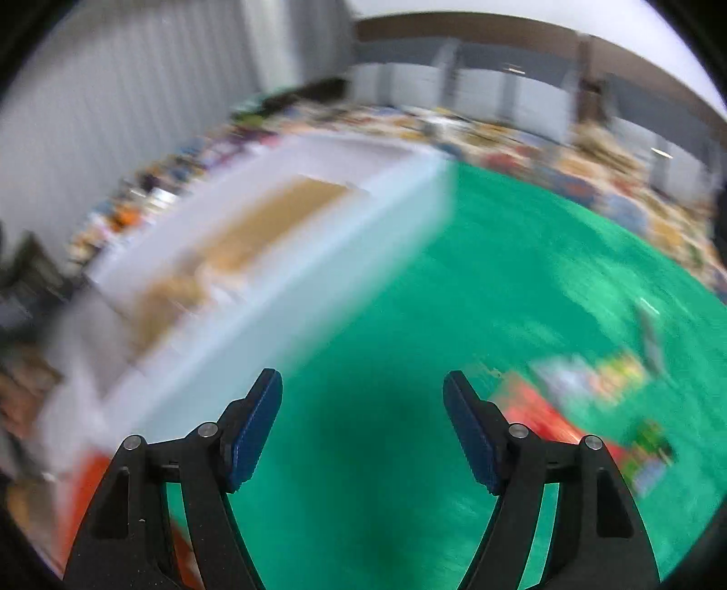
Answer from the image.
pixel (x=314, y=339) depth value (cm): 28.6
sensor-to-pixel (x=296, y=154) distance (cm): 49.8
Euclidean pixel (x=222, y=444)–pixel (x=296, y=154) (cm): 55.3
